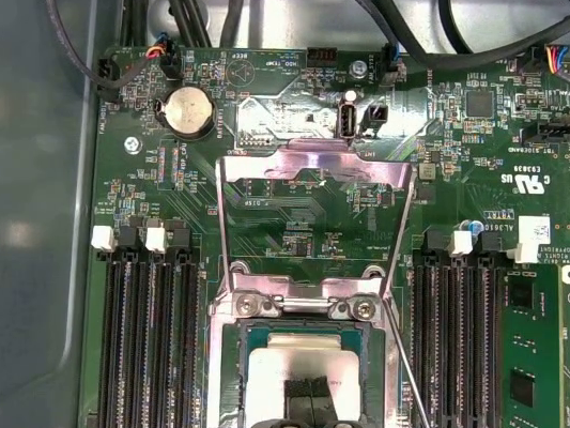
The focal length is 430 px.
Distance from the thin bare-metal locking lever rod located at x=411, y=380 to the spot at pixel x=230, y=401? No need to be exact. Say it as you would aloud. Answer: seventy-two millimetres
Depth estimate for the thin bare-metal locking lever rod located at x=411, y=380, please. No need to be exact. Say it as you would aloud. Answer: one hundred sixty-four millimetres
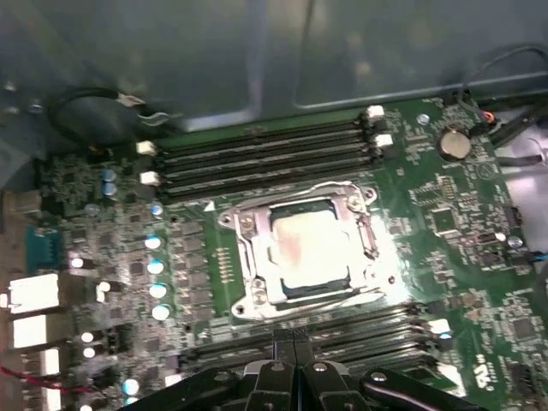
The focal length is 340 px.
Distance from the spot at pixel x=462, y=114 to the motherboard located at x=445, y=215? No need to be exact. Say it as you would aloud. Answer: seventy-seven millimetres
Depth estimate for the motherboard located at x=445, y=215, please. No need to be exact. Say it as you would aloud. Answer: two hundred twenty-two millimetres
